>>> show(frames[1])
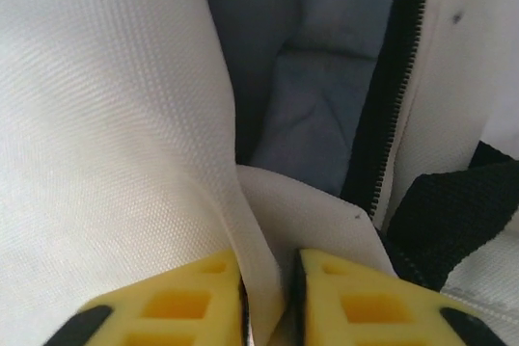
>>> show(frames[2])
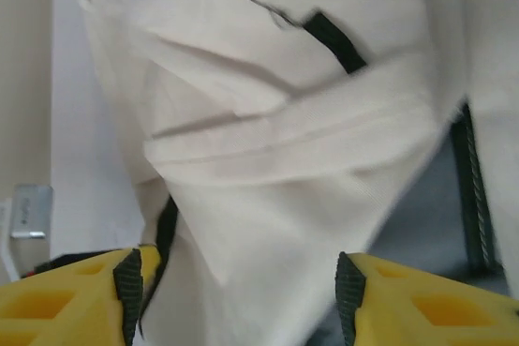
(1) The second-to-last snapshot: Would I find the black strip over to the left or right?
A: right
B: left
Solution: A
